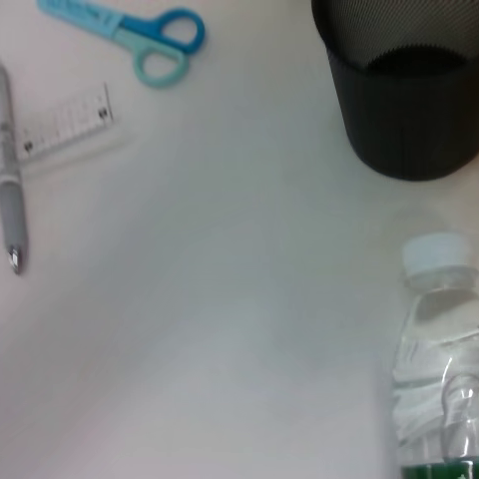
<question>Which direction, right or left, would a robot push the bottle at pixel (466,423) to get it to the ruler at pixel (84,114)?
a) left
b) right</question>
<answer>a)</answer>
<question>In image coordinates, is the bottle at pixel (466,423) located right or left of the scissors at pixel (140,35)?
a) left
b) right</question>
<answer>b)</answer>
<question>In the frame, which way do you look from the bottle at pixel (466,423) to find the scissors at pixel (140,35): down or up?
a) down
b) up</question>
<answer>b)</answer>
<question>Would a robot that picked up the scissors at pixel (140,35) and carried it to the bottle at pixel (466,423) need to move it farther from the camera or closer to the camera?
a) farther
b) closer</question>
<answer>b)</answer>
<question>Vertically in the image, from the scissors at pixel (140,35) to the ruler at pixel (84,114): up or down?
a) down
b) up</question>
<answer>a)</answer>
